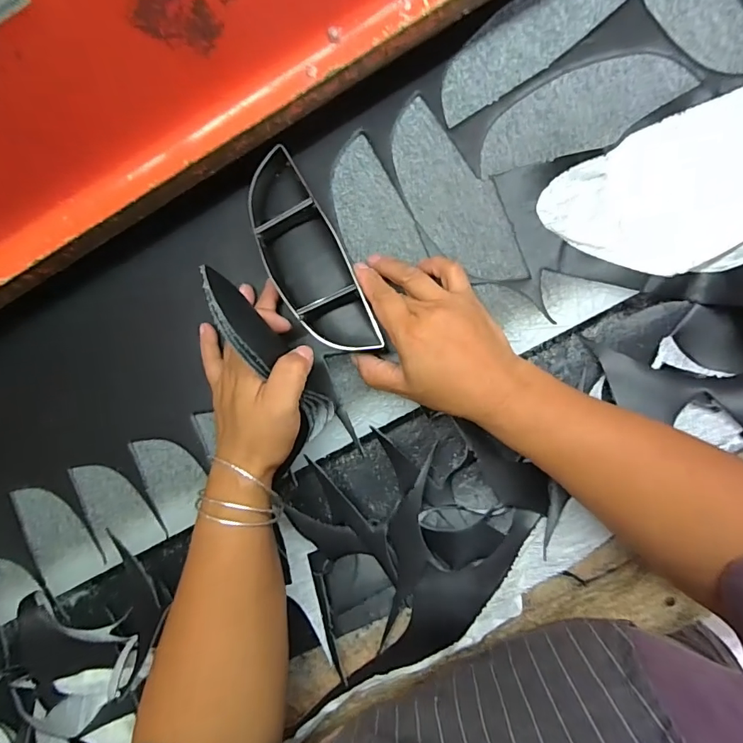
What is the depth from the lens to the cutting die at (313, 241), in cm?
37.6
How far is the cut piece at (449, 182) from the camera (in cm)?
39.1
